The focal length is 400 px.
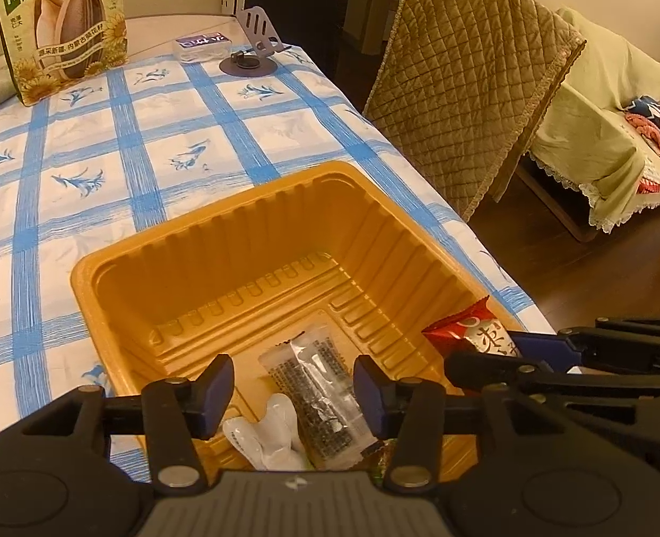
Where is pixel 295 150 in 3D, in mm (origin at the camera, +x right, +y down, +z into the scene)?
(-35, -126, 409)

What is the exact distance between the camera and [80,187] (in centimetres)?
32.6

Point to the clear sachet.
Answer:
[319,392]

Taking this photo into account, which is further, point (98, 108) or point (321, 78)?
point (321, 78)

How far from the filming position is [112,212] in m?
0.314

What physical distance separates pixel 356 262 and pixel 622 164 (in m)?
1.609

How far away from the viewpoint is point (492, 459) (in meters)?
0.062

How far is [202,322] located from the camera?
0.860ft

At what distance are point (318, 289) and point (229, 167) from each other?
6.42 inches

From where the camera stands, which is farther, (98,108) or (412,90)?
(412,90)

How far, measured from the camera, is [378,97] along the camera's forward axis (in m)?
0.926

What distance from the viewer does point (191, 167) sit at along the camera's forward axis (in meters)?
0.364

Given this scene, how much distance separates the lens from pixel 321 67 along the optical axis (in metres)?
1.028

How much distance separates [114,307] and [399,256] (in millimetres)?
190

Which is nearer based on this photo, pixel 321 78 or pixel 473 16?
pixel 321 78

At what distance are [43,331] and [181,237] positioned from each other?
0.134m

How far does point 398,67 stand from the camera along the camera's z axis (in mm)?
844

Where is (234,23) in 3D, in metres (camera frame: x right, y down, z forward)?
(-0.180, -0.488, 0.662)

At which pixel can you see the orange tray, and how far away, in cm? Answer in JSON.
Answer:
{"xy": [220, 228], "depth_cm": 24.9}
